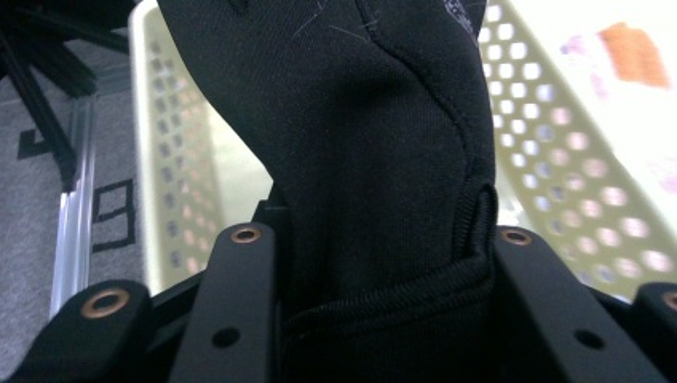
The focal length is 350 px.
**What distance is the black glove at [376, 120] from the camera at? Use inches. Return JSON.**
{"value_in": 3.1}

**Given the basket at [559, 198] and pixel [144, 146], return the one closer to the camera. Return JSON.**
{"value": "pixel [144, 146]"}

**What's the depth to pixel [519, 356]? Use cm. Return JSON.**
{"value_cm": 5.9}

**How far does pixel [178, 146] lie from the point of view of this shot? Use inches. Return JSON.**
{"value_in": 7.7}

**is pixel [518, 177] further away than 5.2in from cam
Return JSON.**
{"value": true}

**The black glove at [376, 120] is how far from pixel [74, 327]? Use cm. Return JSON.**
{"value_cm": 6.7}

